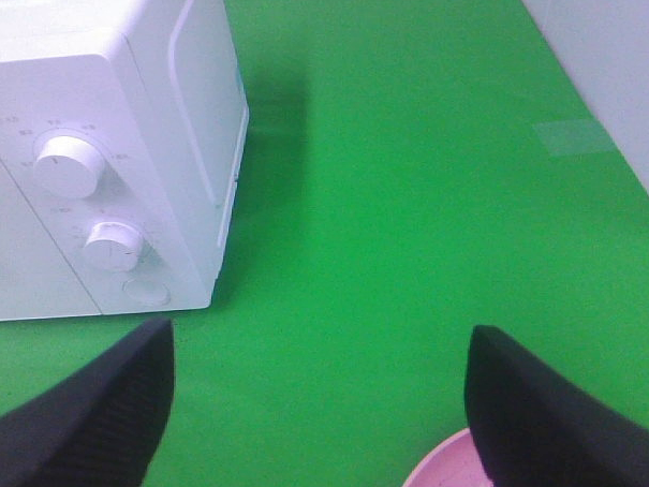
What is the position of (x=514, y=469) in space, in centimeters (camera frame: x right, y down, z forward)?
(3.6, 4.2, 10.4)

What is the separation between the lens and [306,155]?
603 millimetres

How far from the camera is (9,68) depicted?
28.9 cm

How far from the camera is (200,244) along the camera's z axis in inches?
16.88

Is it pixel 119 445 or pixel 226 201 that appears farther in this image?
pixel 226 201

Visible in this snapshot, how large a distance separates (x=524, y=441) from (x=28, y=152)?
0.332 metres

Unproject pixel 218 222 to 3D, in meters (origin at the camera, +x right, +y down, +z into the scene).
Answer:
(-0.096, -0.019, 0.485)

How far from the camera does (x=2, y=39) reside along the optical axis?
0.304m

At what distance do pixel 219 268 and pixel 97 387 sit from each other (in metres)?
0.401

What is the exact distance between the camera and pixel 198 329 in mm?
458

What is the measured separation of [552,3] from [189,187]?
557 mm

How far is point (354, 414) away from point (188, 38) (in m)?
0.318

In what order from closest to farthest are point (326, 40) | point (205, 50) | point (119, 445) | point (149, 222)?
point (119, 445) → point (149, 222) → point (205, 50) → point (326, 40)

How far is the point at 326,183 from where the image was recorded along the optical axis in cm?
56.8

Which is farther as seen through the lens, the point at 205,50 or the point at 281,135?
the point at 281,135

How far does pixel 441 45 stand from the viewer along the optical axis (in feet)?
2.406

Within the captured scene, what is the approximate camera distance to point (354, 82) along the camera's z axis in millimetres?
695

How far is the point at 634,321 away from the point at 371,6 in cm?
61.7

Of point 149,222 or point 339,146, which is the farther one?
point 339,146

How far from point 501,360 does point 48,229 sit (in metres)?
0.360

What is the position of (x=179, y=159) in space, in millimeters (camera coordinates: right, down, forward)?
(-106, -62, 390)

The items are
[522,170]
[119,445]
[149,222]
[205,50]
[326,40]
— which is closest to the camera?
[119,445]

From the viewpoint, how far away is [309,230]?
1.719 feet
